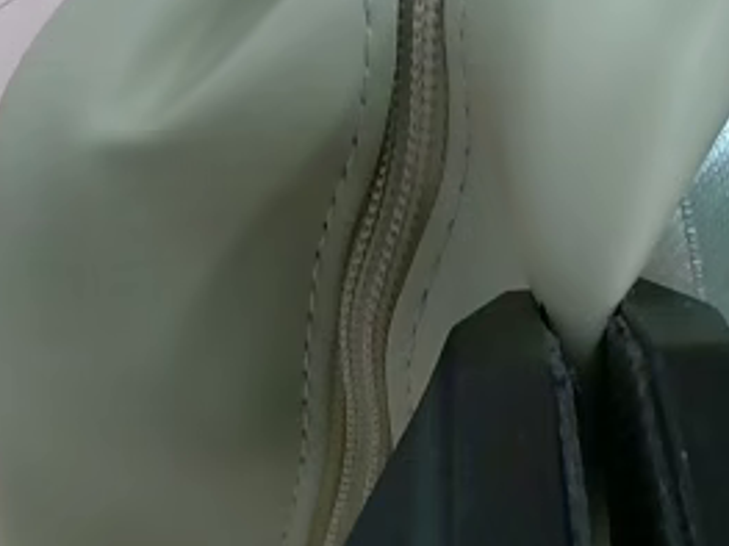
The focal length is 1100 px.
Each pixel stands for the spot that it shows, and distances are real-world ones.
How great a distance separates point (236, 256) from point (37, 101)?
0.082ft

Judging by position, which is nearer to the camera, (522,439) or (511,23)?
(522,439)

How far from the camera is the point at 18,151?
0.372 feet

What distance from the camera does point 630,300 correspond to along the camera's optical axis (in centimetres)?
8.7

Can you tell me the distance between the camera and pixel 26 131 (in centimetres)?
11.3

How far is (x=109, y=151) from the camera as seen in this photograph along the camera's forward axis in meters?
0.11

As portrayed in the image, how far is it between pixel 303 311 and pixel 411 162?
0.071 feet

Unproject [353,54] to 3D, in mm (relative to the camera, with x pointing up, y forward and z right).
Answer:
(21, 105, -1)

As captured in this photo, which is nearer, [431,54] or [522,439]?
[522,439]

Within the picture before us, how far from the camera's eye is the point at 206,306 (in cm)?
11.9

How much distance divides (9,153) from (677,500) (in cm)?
7.8

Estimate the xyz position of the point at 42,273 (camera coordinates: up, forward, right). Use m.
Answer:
(0.000, 0.117, -0.033)

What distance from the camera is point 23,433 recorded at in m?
0.13

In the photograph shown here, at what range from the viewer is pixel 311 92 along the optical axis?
0.11m

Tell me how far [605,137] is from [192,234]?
45 mm

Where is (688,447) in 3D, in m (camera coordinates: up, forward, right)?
(-0.011, 0.067, 0.020)

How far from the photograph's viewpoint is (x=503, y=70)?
0.10 m

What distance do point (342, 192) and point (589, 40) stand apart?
0.102 feet

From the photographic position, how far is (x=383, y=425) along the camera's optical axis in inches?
4.78
